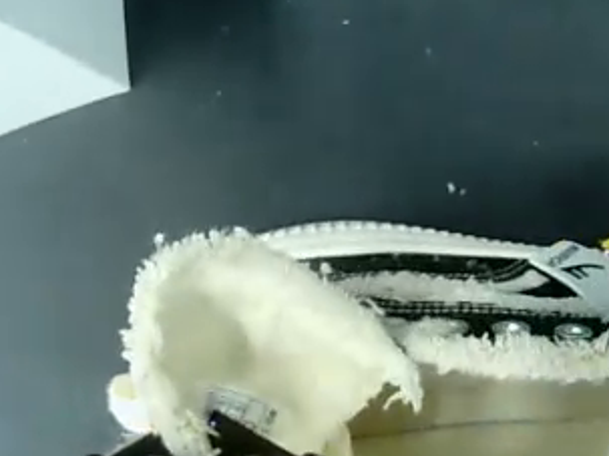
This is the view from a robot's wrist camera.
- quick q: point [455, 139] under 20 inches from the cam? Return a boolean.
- True
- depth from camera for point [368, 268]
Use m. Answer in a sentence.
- Point [368, 268] has a depth from the camera of 0.174 metres.
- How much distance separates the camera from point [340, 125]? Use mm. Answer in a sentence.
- The camera sees point [340, 125] at a depth of 187 millimetres.
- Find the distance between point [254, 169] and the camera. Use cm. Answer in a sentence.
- The distance from the camera to point [254, 169] is 19.0 centimetres.
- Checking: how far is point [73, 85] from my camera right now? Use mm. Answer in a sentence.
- The z-distance from the camera to point [73, 85] is 165 millimetres.
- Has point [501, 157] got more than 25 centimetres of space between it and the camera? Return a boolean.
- False
